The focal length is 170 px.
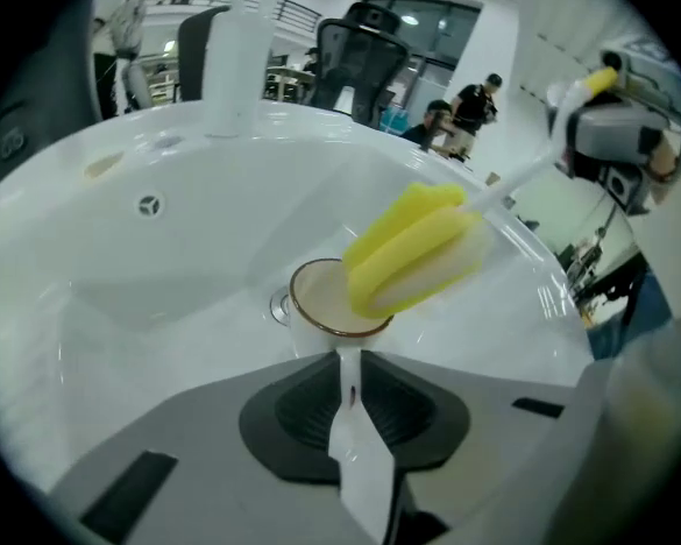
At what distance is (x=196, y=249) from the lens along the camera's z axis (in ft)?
0.463

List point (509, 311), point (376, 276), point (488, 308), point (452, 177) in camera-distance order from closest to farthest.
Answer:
point (376, 276) < point (509, 311) < point (488, 308) < point (452, 177)

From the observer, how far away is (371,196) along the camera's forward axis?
0.265 metres

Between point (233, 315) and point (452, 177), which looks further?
point (452, 177)

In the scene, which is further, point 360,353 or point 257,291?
point 257,291

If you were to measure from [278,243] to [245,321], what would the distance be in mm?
105

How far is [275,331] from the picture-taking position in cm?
19.3

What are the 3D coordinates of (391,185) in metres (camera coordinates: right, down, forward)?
(0.077, -0.132, 0.243)

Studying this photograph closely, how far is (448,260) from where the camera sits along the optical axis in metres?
0.077

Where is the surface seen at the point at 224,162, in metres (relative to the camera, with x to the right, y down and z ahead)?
(-0.102, -0.095, 0.122)

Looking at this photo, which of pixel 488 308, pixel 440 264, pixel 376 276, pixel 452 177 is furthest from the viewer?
pixel 452 177

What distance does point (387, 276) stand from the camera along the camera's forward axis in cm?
10.0

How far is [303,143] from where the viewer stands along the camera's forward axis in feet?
0.557

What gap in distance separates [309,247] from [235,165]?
0.500 feet

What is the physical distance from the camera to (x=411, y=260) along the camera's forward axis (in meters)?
0.099

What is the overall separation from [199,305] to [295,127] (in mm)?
236

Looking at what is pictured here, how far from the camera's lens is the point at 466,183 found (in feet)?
0.692

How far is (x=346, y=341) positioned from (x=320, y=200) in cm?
20.2

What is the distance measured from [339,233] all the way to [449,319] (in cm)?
22.1

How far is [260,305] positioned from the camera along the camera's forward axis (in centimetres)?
20.2

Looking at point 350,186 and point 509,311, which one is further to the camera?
point 350,186

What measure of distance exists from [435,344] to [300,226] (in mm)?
246

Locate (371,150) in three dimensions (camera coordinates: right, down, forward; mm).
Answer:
(47, -189, 236)
